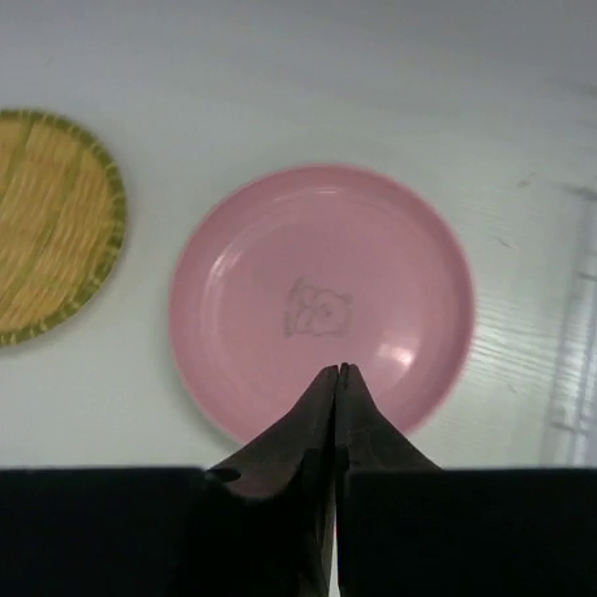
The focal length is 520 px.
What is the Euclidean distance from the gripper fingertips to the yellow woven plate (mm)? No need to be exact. 335 mm
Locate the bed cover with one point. No bed cover in view, so I can't say.
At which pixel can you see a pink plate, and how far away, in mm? <317, 276>, 365 mm
